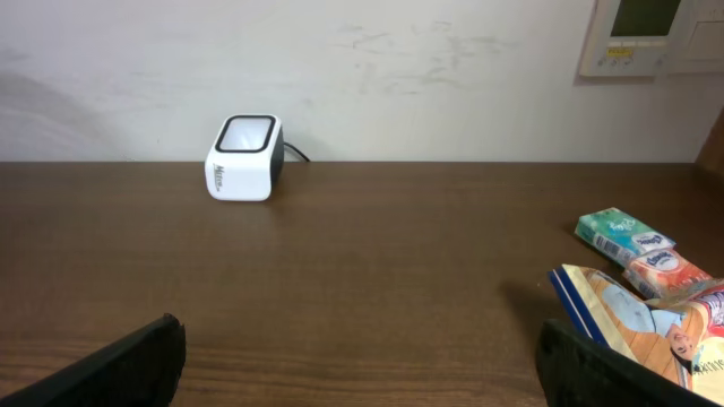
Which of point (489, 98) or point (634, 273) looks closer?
point (634, 273)

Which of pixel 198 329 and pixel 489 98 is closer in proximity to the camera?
pixel 198 329

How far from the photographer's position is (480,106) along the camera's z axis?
0.587 metres

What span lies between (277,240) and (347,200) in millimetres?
123

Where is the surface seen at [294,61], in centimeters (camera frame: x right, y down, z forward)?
(-9.8, -21.6, 56.2)

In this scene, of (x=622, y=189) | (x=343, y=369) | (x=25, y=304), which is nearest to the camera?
(x=343, y=369)

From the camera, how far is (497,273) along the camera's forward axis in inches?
14.77

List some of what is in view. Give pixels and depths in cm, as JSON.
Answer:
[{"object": "cream plastic control panel", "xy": [643, 33], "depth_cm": 52.1}, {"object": "white painted wall", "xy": [395, 68], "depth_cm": 56.1}]

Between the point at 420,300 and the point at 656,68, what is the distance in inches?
20.73

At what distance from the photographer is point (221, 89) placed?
0.586 metres

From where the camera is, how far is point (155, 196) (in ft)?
1.731

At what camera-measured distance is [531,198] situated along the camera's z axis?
0.514 meters

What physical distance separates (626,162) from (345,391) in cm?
61.9

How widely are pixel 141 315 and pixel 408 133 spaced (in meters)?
0.453

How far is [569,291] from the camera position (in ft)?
0.901

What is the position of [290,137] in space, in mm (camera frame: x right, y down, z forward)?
(-116, -110, 621)

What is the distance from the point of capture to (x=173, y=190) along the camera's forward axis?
545mm

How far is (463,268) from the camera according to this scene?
1.250 feet
